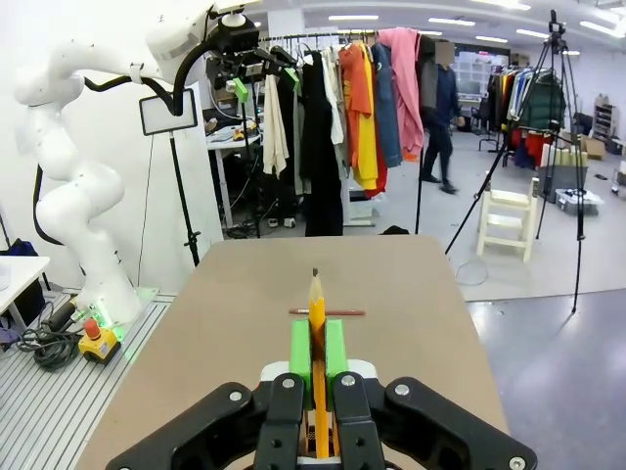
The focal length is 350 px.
Query: distance camera point (567,405)
Report lengths in metres.
Result: about 1.24 meters
Query: Does point (161,452) lie farther from the camera than point (430,48)? (Y/N)
Result: N
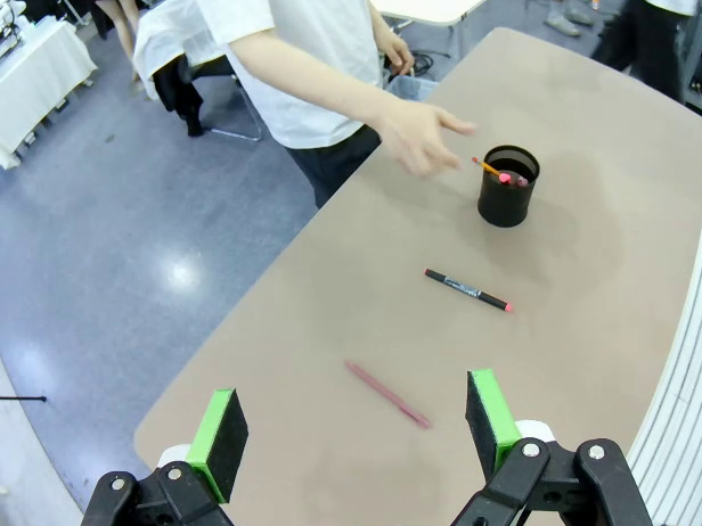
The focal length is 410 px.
Query: distance camera the reddish-brown pencil at (386,395)
Report lengths in metres.
Result: about 0.52 meters
